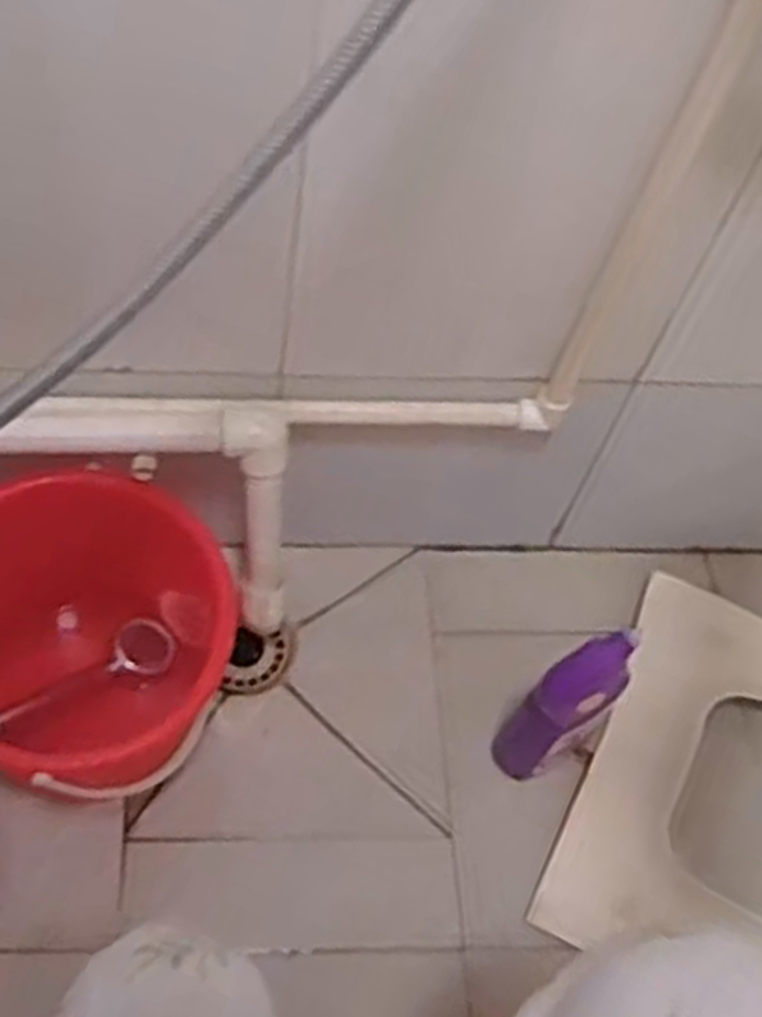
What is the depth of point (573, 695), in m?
0.922
